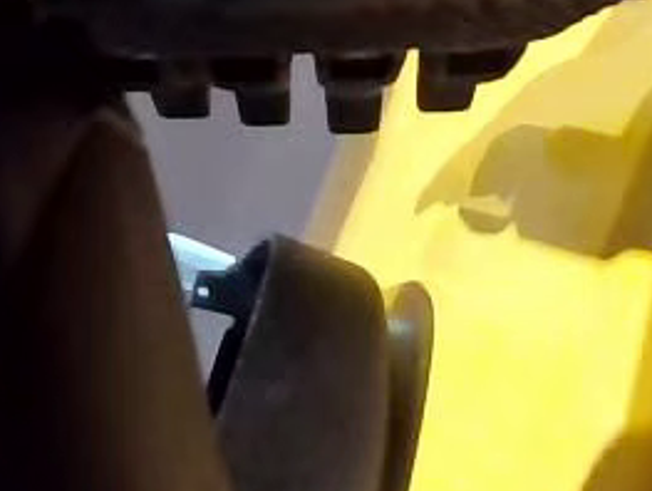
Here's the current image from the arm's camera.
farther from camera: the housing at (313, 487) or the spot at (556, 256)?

The housing at (313, 487).

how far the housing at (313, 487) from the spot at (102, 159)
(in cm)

~11.8 centimetres

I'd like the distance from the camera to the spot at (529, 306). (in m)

About 0.139 metres from the camera.

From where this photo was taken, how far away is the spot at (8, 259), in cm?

I'd estimate 5.0 centimetres.

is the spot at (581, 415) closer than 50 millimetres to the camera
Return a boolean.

false

